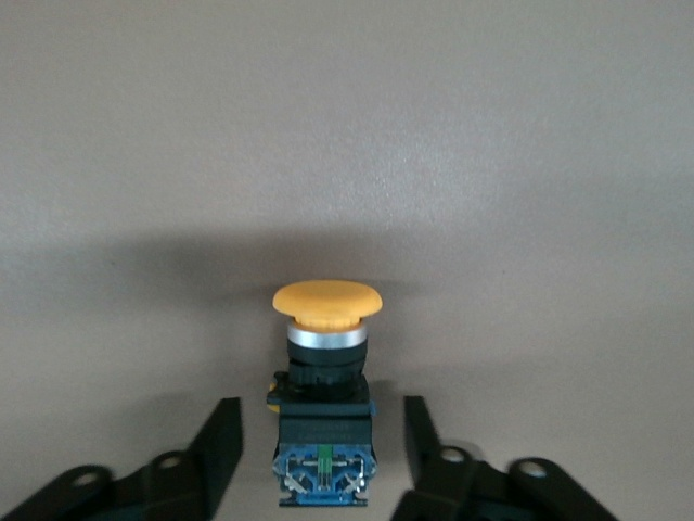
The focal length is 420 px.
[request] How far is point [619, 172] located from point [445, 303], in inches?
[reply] 3.7
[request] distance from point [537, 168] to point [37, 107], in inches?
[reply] 7.9
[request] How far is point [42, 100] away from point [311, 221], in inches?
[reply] 4.4
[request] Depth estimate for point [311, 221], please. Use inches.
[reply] 6.7
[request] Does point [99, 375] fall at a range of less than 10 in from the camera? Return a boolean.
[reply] True
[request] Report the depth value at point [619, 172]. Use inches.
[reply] 7.0
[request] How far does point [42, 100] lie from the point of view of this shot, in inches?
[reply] 6.3
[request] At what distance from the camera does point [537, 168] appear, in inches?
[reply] 6.9
